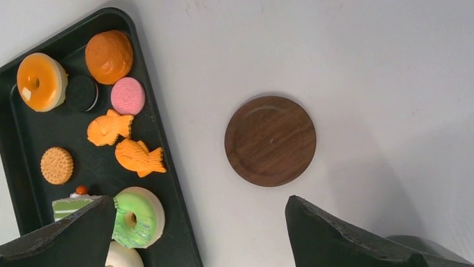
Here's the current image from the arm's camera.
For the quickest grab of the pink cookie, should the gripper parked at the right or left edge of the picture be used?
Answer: Left
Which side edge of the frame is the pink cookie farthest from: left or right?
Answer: Right
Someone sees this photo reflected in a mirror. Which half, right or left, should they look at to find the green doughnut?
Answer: Right
